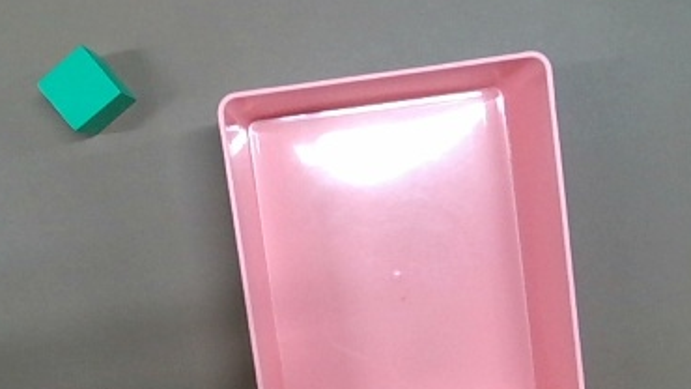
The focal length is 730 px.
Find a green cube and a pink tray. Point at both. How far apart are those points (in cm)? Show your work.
Green cube: pixel (81, 85), depth ~ 56.9 cm
Pink tray: pixel (396, 197), depth ~ 61.9 cm
Difference in the image plane ~ 26.8 cm
Depth difference = 61.9 - 56.9 = 5.0 cm
Total distance = sqrt(difference in the image plane**2 + depth difference**2) = sqrt(26.8**2 + 5.0**2) = 27.3 cm
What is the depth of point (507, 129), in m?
0.610
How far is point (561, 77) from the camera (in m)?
0.608
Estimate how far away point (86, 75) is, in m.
0.568
